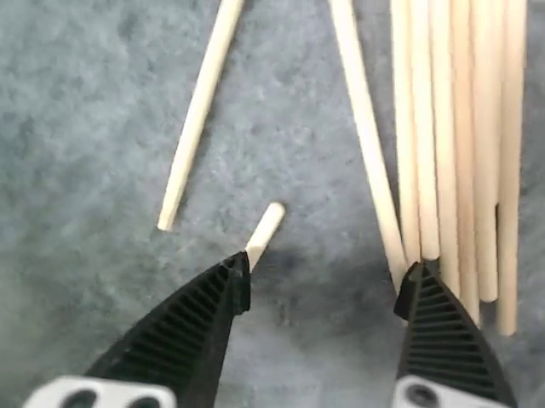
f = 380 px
**How much distance separates the camera from point <352, 294>? Answer in centimeters.**
13.5 cm

**Camera-to-point <454, 99> range? Answer in centimeters.**
11.9 cm

**the depth at point <67, 79>? Answer in centimeters.**
12.3 cm

**In this picture, how far from the camera is point <385, 101>? Answer in centimeters.**
12.5 cm

